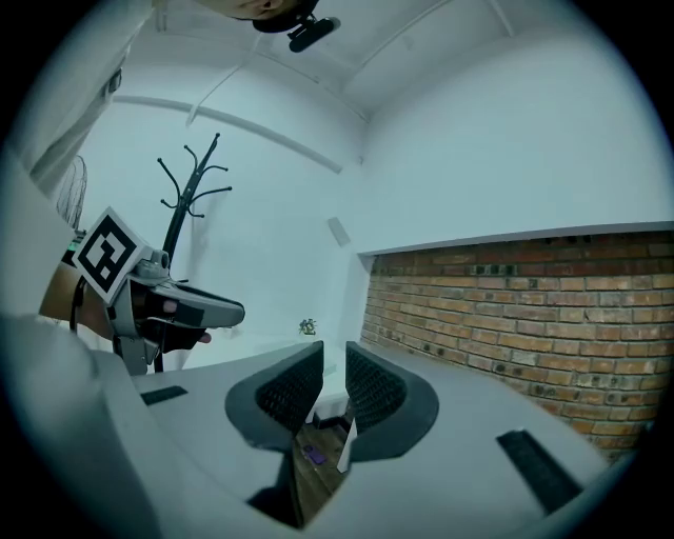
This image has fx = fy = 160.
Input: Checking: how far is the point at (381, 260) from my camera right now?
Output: about 1.156 m
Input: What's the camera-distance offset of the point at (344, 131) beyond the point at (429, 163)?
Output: about 0.509 m
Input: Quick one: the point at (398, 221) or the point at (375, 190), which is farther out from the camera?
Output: the point at (375, 190)
